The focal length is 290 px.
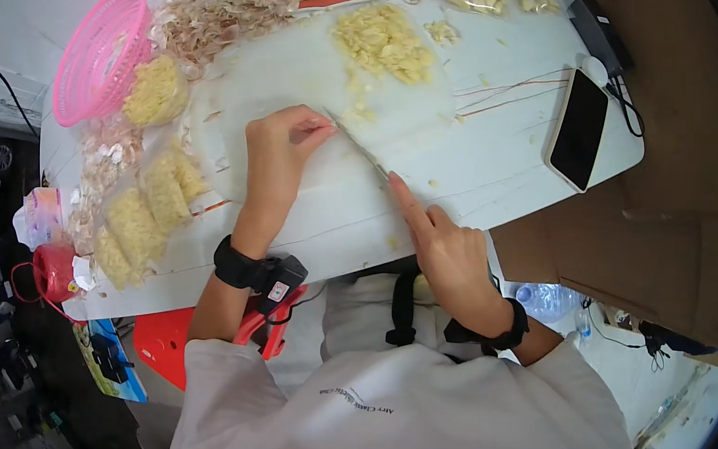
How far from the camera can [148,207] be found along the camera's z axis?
0.291 metres

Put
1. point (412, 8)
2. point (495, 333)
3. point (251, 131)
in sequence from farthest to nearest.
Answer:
1. point (412, 8)
2. point (495, 333)
3. point (251, 131)

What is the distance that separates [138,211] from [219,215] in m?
0.112

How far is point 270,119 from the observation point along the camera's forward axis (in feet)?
0.760

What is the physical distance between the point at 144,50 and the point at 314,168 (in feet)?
1.061

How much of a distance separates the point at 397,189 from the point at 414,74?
141 millimetres

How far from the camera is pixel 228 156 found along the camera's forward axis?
0.311 m

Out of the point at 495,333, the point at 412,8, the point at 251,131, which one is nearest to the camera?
the point at 251,131

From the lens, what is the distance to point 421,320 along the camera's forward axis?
36.8 cm

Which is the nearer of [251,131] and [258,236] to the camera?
[251,131]

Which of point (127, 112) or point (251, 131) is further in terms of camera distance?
point (127, 112)

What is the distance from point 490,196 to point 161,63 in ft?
1.437

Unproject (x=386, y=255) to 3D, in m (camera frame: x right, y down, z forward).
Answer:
(0.031, 0.035, 0.315)

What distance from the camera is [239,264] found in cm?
26.7

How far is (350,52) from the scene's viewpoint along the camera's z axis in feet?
0.963

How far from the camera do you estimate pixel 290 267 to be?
11.20 inches

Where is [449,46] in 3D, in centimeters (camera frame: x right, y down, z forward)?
(11.6, -21.6, 29.2)

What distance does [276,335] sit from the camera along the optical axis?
2.951ft

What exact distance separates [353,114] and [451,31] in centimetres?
17.5

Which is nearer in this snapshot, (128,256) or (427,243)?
(427,243)

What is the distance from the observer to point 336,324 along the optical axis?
1.417ft

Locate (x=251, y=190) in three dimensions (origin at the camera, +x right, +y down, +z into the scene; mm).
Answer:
(-100, -31, 254)

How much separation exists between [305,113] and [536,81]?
0.300 metres
